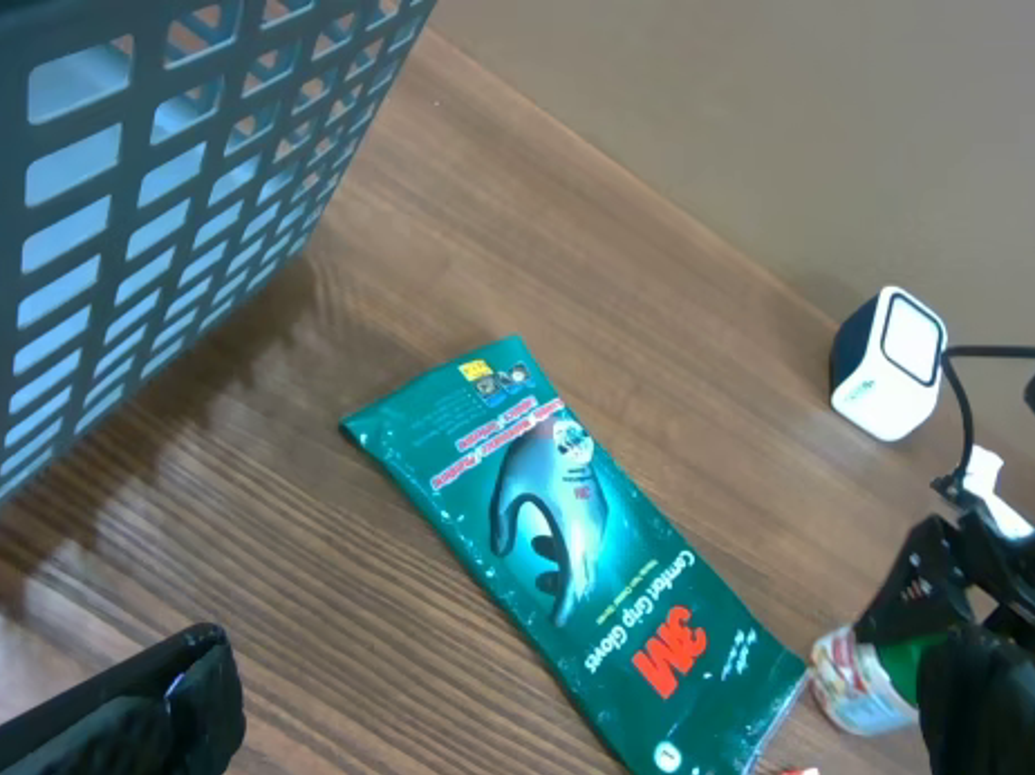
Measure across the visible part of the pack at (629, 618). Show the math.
Physical span ≈ 28.8 cm
Endpoints: (419, 377), (754, 760)
Apparent span = sqrt((754 - 419)^2 + (760 - 377)^2) = 509 px
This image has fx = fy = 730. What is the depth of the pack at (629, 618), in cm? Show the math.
Distance from the camera = focal length * physical span / apparent span = 730 * 28.8 / 509 = 41.3 cm
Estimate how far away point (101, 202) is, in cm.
20.8
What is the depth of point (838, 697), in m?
0.455
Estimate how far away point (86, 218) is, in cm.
19.9
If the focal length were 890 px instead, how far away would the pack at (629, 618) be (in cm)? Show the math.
Distance from the camera = focal length * physical span / apparent span = 890 * 28.8 / 509 = 50.4 cm
